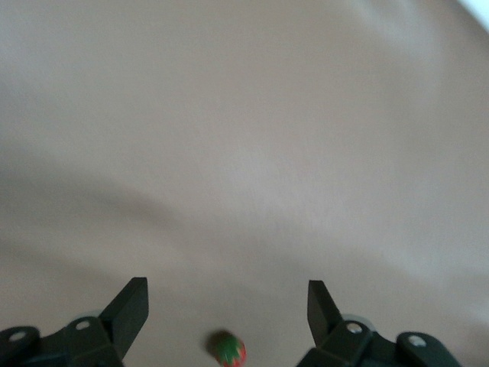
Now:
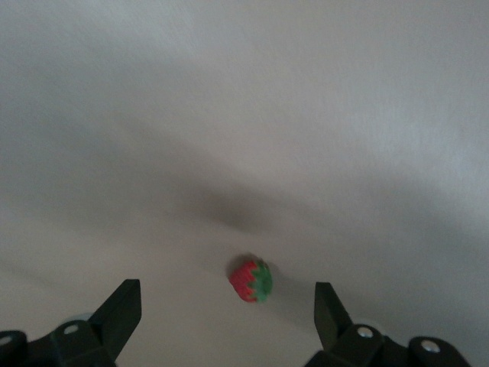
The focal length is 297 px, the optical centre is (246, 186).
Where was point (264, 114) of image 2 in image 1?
[133, 220]
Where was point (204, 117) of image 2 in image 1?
[78, 224]
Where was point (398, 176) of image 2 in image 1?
[239, 259]
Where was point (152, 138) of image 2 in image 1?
[23, 244]
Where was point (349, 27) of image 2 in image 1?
[197, 158]
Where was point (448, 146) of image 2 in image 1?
[270, 236]
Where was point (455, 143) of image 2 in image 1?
[274, 234]
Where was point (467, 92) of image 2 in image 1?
[277, 201]
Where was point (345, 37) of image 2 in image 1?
[195, 164]
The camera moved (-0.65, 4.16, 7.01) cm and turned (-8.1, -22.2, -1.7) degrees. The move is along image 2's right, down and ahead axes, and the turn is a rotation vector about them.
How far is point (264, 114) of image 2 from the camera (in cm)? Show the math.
Same point in image 1: (133, 220)
Lens distortion: small
With the camera's turn undone = (133, 220) rotated by (8.1, 22.2, 1.7) degrees = (253, 175)
Parallax in y = 175 − 114 = 61 px
Pixels from centre = 175 − 186 = -11 px
Depth = (focal length × move down − pixels from centre × move ahead) / parallax = (297 × 4.16 − (-11) × 7.01) / 61 = (1235.52 − (-77.11)) / 61 = 1312.63 / 61 = 21.5 cm
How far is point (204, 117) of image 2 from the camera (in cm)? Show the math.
Same point in image 1: (78, 224)
Lens distortion: small
With the camera's turn undone = (78, 224) rotated by (8.1, 22.2, 1.7) degrees = (208, 177)
Parallax in y = 177 − 117 = 60 px
Pixels from centre = 177 − 186 = -9 px
Depth = (focal length × move down − pixels from centre × move ahead) / parallax = (297 × 4.16 − (-9) × 7.01) / 60 = (1235.52 − (-63.09)) / 60 = 1298.61 / 60 = 21.6 cm
